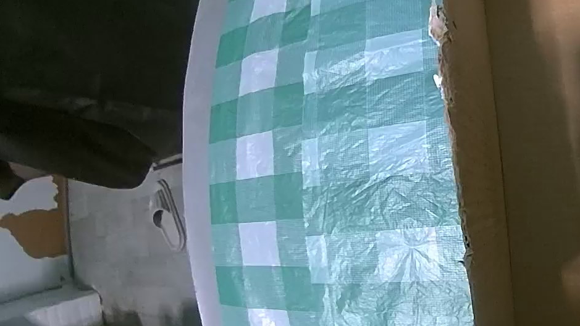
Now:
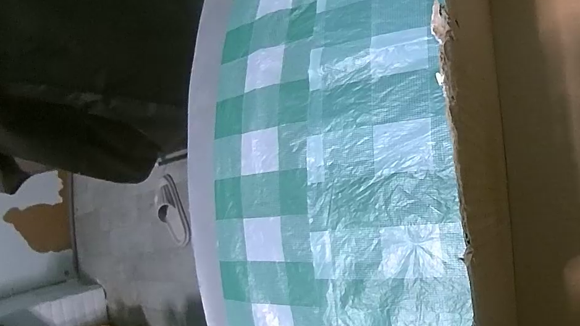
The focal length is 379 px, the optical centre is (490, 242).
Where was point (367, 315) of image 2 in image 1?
[364, 319]
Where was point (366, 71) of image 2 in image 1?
[361, 74]
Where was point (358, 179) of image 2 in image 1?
[353, 183]
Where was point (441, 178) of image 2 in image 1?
[437, 180]
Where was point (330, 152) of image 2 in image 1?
[325, 156]
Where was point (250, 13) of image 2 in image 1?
[244, 17]
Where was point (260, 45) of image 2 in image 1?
[254, 49]
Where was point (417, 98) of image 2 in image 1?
[412, 101]
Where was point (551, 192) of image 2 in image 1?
[548, 194]
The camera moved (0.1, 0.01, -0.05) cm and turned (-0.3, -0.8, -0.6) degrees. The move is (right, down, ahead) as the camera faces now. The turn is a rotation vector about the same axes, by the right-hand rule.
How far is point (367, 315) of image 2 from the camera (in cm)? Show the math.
Match in image 1: (364, 319)
Lens distortion: too large to triangulate
Depth ≈ 21.9 cm
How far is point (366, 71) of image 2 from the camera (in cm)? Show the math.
Match in image 1: (361, 74)
Lens distortion: too large to triangulate
Depth ≈ 20.2 cm
